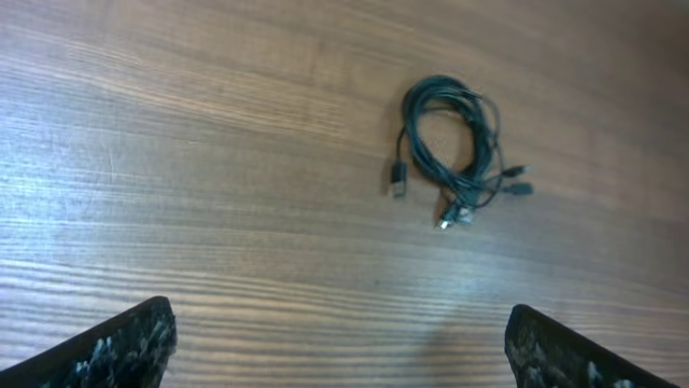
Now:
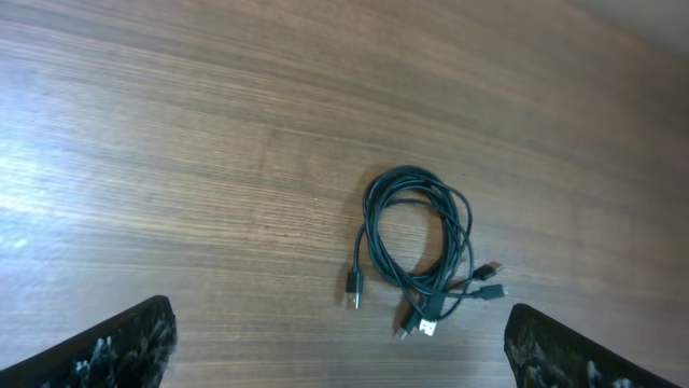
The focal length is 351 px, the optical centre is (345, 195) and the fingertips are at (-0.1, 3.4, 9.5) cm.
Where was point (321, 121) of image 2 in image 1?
[361, 37]
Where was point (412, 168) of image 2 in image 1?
[446, 78]
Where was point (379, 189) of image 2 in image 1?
[416, 93]
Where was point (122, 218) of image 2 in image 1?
[197, 104]
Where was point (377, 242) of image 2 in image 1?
[418, 138]
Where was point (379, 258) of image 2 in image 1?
[421, 152]
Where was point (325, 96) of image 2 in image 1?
[363, 17]
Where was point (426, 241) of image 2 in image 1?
[459, 147]
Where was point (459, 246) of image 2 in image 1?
[490, 148]
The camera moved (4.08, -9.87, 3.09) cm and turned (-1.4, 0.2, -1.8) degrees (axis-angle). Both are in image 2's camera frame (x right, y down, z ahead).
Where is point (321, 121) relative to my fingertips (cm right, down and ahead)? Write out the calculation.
In image 1: (361, 37)
Lens distortion: small
Without the rotation = (361, 37) rotated by (1.4, -0.2, 1.8) degrees = (365, 27)
Shift in y = 27 - 121 = -94 px
Pixels from centre = 27 - 195 = -168 px
Depth = (focal length * move down - pixels from centre * move ahead) / shift = (351 * (-9.87) - (-168) * 3.09) / (-94) = (-3464.37 - (-519.12)) / (-94) = -2945.25 / (-94) = 31.3 cm
Right of the camera = (x - centre x) * depth / focal length = (321 - 345) * 31.3 / 351 = -2.1 cm
Down from the camera = (y - centre y) * depth / focal length = (121 - 195) * 31.3 / 351 = -6.6 cm
From the fingertips = (right, down, depth) - fingertips = (-2.1, -6.6, 31.3) - (-0.1, 3.4, 9.5) = (-2.0, -10.0, 21.8) cm
Would closing now pinch that exact spot? no
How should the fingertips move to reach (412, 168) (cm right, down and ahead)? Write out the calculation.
In image 1: (446, 78)
Lens distortion: small
Without the rotation = (446, 78) rotated by (1.4, -0.2, 1.8) degrees = (449, 72)
Shift in y = 72 - 168 = -96 px
Pixels from centre = 72 - 195 = -123 px
Depth = (focal length * move down - pixels from centre * move ahead) / shift = (351 * (-9.87) - (-123) * 3.09) / (-96) = (-3464.37 - (-380.07)) / (-96) = -3084.3 / (-96) = 32.1 cm
Right of the camera = (x - centre x) * depth / focal length = (412 - 345) * 32.1 / 351 = 6.1 cm
Down from the camera = (y - centre y) * depth / focal length = (168 - 195) * 32.1 / 351 = -2.5 cm
From the fingertips = (right, down, depth) - fingertips = (6.1, -2.5, 32.1) - (-0.1, 3.4, 9.5) = (6.2, -5.9, 22.6) cm
Would closing now pinch that exact spot? no
